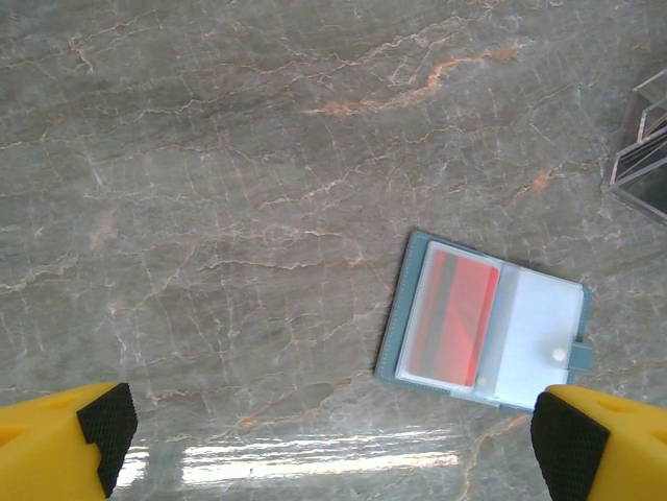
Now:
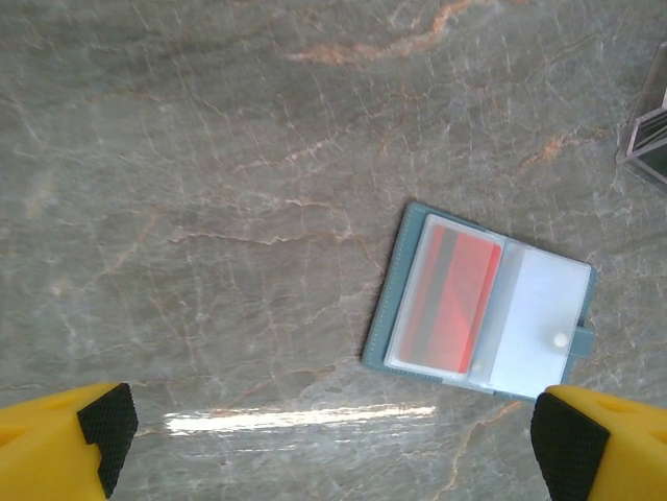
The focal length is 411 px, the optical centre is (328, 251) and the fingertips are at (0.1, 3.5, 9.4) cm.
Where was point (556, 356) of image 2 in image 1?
[555, 369]
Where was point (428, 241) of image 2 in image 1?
[431, 265]
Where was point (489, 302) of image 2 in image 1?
[490, 320]
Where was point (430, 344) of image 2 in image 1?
[437, 359]
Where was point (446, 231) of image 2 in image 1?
[447, 256]
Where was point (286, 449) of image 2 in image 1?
[307, 457]
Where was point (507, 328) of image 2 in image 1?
[507, 344]
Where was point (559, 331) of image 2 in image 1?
[557, 346]
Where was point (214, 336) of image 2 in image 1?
[243, 351]
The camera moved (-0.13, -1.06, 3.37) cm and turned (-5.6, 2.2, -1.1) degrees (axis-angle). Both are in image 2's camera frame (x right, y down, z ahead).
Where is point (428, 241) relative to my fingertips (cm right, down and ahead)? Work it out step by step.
Match in image 1: (431, 265)
Lens distortion: small
With the camera's turn undone = (431, 265) rotated by (5.6, -2.2, 1.1) degrees = (415, 227)
Disparity in y = 227 − 241 = -14 px
Pixels from centre = 227 − 251 = -24 px
Depth = (focal length × move down − pixels from centre × move ahead) / disparity = (411 × (-1.06) − (-24) × 3.37) / (-14) = (-435.66 − (-80.88)) / (-14) = -354.78 / (-14) = 25.3 cm
Right of the camera = (x − centre x) × depth / focal length = (428 − 328) × 25.3 / 411 = 6.2 cm
Down from the camera = (y − centre y) × depth / focal length = (241 − 251) × 25.3 / 411 = -0.6 cm
Offset = (right, down, depth) − fingertips = (6.2, -0.6, 25.3) − (0.1, 3.5, 9.4) = (6.1, -4.1, 15.9) cm
Would the fingertips close on that exact spot? no
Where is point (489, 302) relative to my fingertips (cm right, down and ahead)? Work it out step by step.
Match in image 1: (490, 320)
Lens distortion: small
With the camera's turn undone = (490, 320) rotated by (5.6, -2.2, 1.1) degrees = (469, 281)
Disparity in y = 281 − 302 = -21 px
Pixels from centre = 281 − 251 = 30 px
Depth = (focal length × move down − pixels from centre × move ahead) / disparity = (411 × (-1.06) − 30 × 3.37) / (-21) = (-435.66 − 101.1) / (-21) = -536.76 / (-21) = 25.6 cm
Right of the camera = (x − centre x) × depth / focal length = (489 − 328) × 25.6 / 411 = 10.0 cm
Down from the camera = (y − centre y) × depth / focal length = (302 − 251) × 25.6 / 411 = 3.2 cm
Offset = (right, down, depth) − fingertips = (10.0, 3.2, 25.6) − (0.1, 3.5, 9.4) = (9.9, -0.3, 16.2) cm
Would the fingertips close on that exact spot? no
